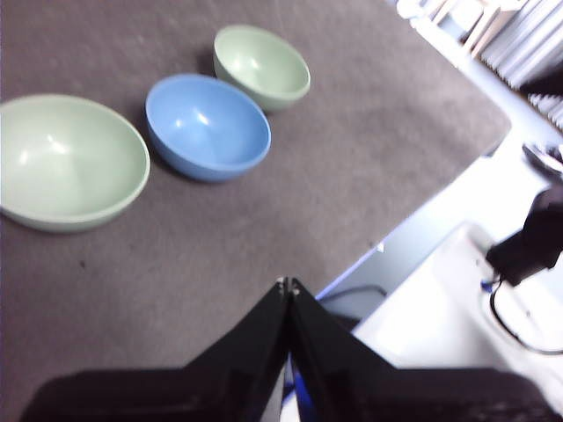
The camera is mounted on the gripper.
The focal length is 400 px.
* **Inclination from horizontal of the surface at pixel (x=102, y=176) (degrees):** 28
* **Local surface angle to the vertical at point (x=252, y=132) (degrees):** 33
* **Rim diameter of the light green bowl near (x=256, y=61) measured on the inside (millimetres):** 130
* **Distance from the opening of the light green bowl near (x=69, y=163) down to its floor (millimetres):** 45
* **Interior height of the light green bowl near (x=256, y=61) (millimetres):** 53
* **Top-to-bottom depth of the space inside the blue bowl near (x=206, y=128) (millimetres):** 52
